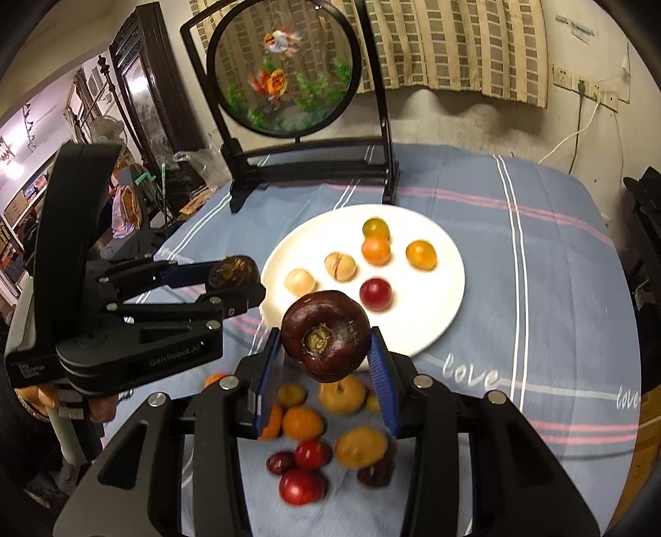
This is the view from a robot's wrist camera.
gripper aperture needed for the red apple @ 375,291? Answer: 36 millimetres
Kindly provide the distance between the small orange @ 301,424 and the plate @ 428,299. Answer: 194 millimetres
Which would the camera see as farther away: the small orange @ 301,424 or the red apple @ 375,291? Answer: the red apple
